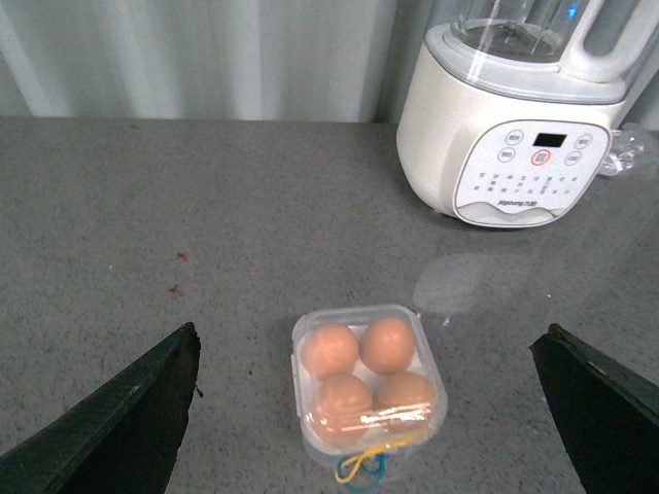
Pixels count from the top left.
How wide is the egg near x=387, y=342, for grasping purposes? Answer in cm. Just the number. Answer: 3.9
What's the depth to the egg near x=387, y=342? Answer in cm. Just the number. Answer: 30.1
